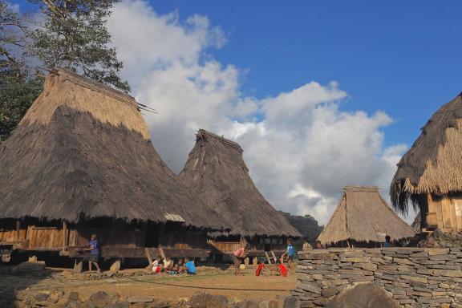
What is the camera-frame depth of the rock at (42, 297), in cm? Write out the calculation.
Edges: (34, 297), (49, 296)
Actual span parallel to the image plane ≈ 38.6 cm
Span in pixels = √((49 - 34)² + (297 - 296)²) = 15 px
Focal length ≈ 420 px
Distance = focal length · actual span / span in pixels = 420 · 38.6 / 15 = 1080.8 cm
